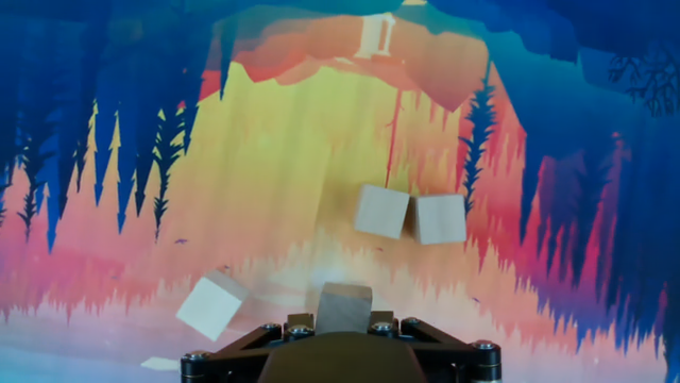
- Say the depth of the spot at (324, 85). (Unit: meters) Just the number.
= 0.329
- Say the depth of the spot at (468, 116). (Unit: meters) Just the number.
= 0.335
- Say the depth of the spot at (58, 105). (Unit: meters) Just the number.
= 0.321
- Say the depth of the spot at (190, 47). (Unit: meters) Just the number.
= 0.323
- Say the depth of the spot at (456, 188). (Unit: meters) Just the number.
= 0.337
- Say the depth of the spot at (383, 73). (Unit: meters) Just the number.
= 0.331
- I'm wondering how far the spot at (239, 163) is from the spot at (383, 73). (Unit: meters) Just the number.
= 0.116
